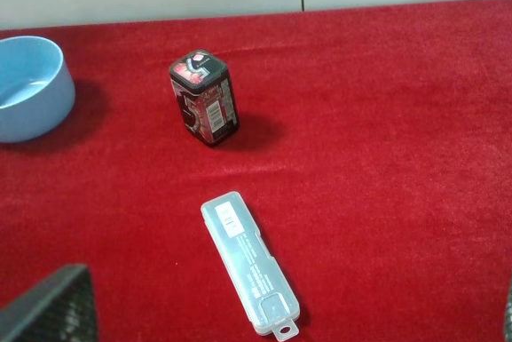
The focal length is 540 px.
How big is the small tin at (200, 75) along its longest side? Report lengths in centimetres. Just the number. 8.5
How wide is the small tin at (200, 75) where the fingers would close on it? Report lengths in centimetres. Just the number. 5.1
